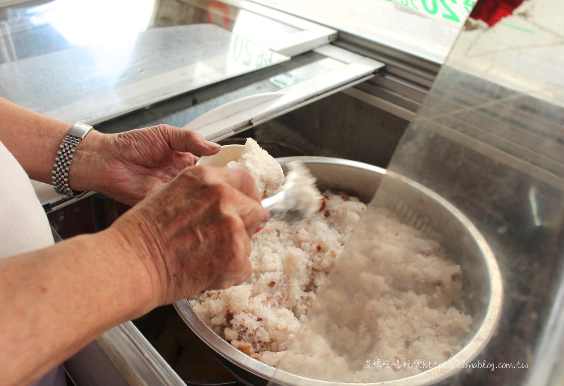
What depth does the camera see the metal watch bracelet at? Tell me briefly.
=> Roughly 15.0 inches.
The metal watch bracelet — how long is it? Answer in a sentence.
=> I'd say 2.5 inches.
